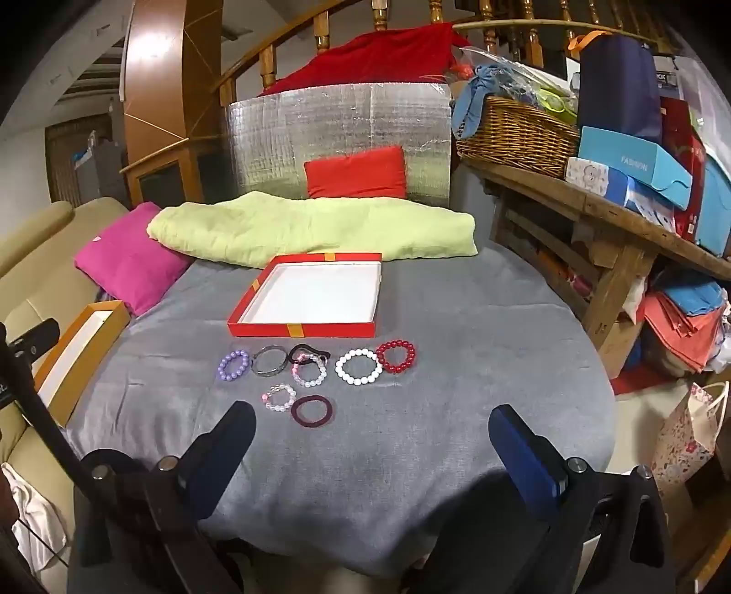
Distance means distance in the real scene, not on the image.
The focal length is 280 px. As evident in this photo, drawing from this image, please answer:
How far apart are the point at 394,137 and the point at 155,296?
105.0cm

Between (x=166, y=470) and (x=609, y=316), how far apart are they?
851 mm

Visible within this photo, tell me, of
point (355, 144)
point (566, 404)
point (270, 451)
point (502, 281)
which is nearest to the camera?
point (270, 451)

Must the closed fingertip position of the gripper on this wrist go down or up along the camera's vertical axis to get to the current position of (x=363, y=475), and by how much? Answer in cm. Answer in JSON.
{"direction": "down", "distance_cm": 13.7}

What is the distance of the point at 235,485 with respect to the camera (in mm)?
270

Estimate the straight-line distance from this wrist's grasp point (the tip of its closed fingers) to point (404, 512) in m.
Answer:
0.222

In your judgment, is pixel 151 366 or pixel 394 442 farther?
pixel 151 366

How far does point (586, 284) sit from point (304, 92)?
1.286 meters

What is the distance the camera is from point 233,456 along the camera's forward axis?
87 mm

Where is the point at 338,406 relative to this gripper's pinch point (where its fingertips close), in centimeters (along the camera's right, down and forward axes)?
(-4.2, 7.2, 21.9)

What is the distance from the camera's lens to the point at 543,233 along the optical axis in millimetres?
835

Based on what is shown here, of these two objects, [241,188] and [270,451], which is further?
[241,188]

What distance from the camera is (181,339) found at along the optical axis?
1.525ft

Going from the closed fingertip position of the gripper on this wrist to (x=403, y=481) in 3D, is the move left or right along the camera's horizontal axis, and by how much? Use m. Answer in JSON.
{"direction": "right", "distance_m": 0.036}

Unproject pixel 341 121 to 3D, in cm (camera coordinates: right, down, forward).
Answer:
(-12.2, -83.2, 94.6)

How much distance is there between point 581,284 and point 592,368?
505mm

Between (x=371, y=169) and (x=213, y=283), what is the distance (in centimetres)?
75.2

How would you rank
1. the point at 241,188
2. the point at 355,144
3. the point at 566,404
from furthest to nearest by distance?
the point at 241,188 > the point at 355,144 > the point at 566,404

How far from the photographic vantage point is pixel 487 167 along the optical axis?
767 millimetres

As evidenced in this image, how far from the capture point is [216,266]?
68.8 centimetres

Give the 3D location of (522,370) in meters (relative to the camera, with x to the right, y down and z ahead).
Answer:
(0.233, 0.075, 0.382)

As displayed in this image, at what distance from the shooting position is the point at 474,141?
0.701 metres

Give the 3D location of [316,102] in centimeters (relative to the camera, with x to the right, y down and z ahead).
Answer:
(-22.1, -90.6, 87.9)

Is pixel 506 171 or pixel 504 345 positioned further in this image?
pixel 506 171

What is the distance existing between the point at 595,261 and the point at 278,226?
77.5 centimetres

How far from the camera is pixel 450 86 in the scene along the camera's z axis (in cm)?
74.5

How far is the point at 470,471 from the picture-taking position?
277mm
